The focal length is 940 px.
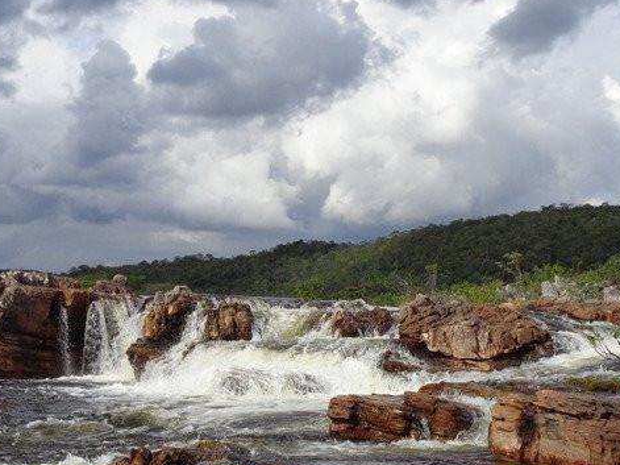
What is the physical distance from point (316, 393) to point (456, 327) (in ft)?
20.2

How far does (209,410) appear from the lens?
25.1 meters

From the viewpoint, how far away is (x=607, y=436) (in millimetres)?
15429

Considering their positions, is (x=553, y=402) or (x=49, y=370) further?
(x=49, y=370)

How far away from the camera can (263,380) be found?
28395 mm

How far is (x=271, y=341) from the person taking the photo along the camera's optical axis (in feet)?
112

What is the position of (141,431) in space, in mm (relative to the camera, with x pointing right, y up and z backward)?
(-3882, -4577, -21690)

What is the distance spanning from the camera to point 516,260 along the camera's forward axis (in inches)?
2927

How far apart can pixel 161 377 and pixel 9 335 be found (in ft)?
23.9

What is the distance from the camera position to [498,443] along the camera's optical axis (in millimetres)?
17179

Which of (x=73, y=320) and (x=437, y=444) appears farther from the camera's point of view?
(x=73, y=320)

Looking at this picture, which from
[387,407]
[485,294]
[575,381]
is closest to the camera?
[387,407]

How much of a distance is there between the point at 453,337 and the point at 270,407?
863 centimetres

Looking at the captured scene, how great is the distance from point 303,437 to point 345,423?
3.11 ft

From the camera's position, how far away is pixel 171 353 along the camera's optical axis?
36.0 meters

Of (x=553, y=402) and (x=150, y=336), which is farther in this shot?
(x=150, y=336)

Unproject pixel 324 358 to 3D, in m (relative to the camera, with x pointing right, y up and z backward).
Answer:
(0.48, -4.18, -31.15)

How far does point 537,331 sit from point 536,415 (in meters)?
15.2

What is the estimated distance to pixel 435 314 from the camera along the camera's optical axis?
3287 cm

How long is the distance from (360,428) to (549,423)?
4.65 m

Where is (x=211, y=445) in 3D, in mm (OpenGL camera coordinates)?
(-1820, -3928, -17379)

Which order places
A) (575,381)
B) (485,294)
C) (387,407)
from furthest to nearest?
1. (485,294)
2. (575,381)
3. (387,407)

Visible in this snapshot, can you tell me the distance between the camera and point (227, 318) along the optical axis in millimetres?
37198
